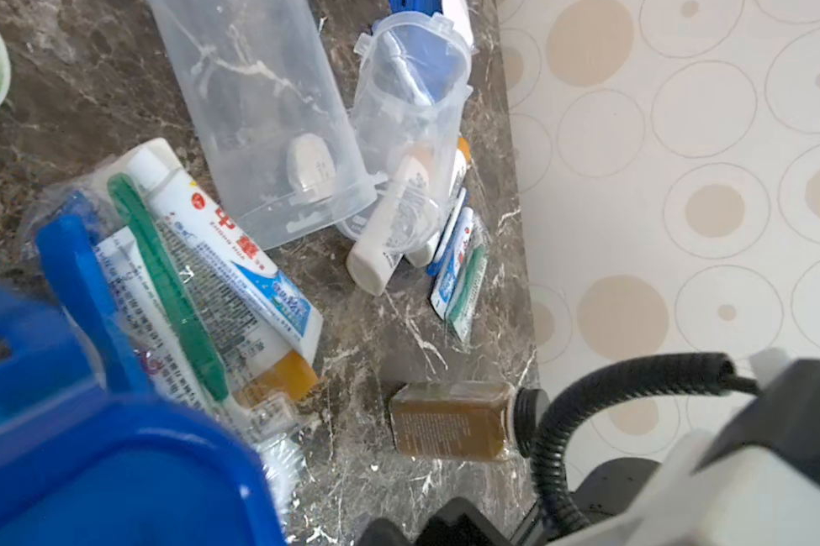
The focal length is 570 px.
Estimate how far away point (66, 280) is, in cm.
19.9
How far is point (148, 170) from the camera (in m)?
0.210
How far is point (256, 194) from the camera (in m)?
0.265
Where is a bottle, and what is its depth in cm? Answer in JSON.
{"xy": [468, 421], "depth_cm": 38.4}
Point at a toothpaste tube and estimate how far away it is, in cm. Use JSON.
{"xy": [182, 207], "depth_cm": 21.3}
